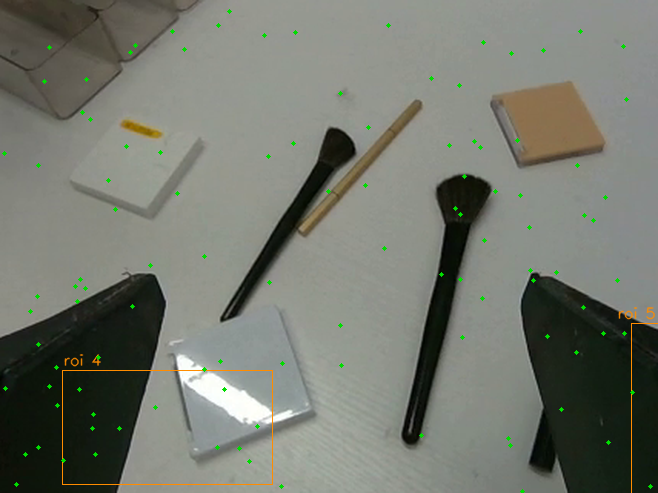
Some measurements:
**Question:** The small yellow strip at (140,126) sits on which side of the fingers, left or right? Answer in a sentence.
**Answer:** The small yellow strip at (140,126) is positioned to the gripper's left.

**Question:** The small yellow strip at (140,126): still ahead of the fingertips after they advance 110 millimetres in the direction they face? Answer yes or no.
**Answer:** Yes

